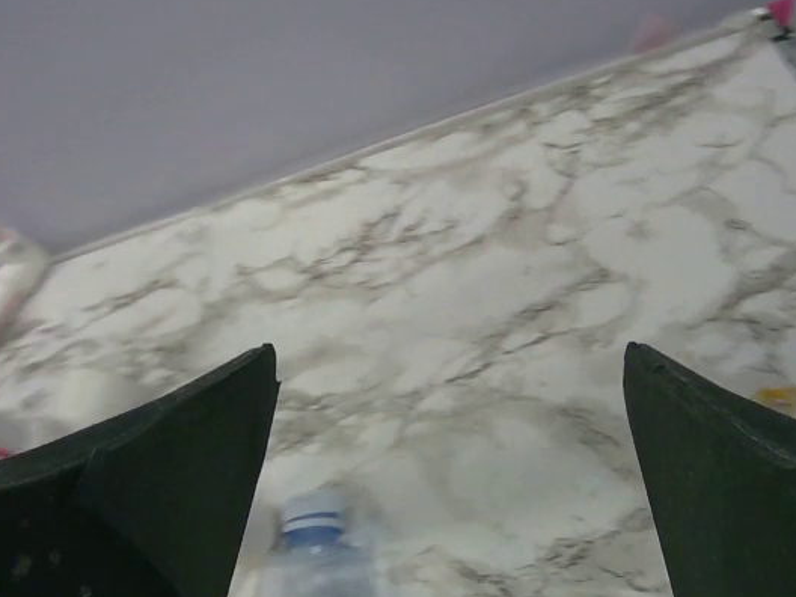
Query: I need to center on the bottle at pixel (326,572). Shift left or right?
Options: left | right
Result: left
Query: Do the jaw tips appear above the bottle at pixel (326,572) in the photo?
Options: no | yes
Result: yes
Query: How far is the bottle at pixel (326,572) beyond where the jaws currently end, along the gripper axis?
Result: 0.010 metres
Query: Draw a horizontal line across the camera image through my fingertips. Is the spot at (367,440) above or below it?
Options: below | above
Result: below
